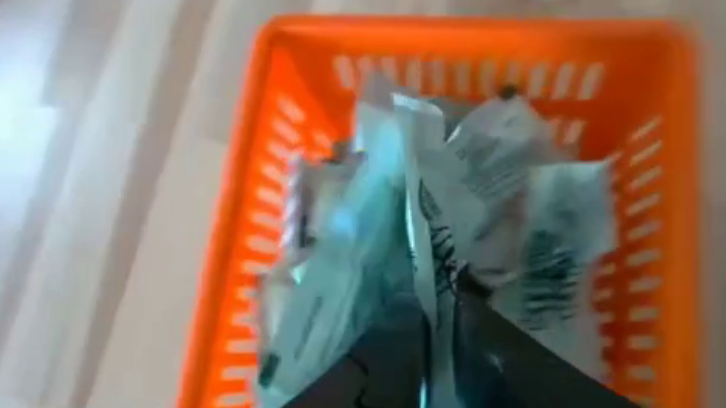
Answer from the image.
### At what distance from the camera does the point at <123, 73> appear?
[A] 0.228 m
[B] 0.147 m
[A]

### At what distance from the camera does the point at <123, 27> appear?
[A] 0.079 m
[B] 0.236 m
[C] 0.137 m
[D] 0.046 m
[B]

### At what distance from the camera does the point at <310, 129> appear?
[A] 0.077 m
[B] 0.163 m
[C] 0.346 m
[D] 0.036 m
[B]

